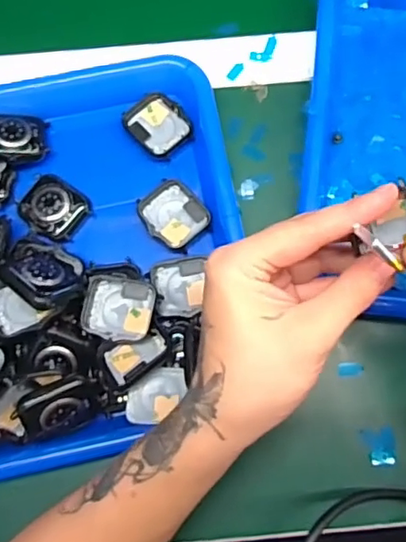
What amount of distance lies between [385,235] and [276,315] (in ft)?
0.23

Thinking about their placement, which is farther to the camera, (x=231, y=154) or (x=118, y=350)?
(x=231, y=154)

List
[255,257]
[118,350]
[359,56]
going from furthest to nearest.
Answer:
[359,56], [118,350], [255,257]

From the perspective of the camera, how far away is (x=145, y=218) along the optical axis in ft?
1.25

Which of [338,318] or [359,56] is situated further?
[359,56]

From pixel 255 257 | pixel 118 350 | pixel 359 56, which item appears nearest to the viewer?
pixel 255 257

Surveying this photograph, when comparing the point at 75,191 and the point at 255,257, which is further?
the point at 75,191

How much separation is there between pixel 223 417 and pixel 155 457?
0.135 ft

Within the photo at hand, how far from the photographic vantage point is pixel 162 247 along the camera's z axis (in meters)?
0.38

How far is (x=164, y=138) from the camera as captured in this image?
39.5 cm

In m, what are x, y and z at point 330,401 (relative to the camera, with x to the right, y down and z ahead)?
(0.082, 0.084, 0.366)

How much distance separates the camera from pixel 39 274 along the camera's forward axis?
34.6cm

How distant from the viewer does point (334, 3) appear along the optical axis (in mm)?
387

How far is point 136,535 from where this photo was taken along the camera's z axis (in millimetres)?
290

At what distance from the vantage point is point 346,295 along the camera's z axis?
0.865 feet

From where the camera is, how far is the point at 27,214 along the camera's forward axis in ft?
1.27

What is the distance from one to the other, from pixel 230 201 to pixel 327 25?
0.478 feet

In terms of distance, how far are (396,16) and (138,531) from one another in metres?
0.38

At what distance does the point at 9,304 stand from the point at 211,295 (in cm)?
14.8

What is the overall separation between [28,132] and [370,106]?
0.24 metres

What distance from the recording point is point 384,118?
1.275 ft

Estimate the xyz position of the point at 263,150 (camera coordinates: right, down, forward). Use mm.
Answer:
(43, -86, 397)

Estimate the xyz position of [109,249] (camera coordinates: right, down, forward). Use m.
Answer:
(-0.062, -0.015, 0.382)
